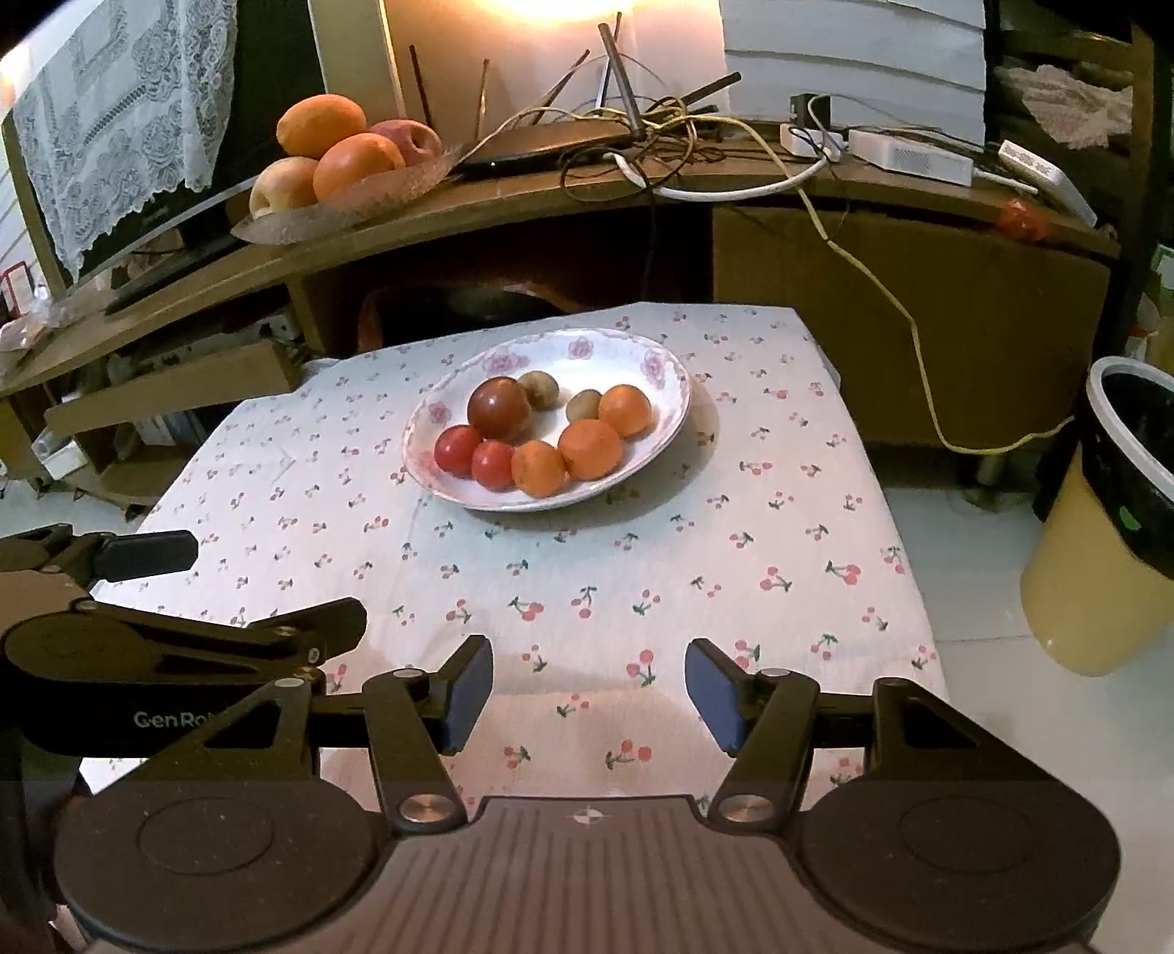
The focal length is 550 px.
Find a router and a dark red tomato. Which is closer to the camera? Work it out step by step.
Router: at (573, 147), depth ≈ 44.3 cm
Dark red tomato: at (500, 408), depth ≈ 32.0 cm
Depths: 32.0 < 44.3
Closer: dark red tomato
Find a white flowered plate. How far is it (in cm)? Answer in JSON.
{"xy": [661, 368], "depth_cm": 34.1}
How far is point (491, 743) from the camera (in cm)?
21.7
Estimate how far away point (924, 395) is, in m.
0.458
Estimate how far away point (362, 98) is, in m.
0.460
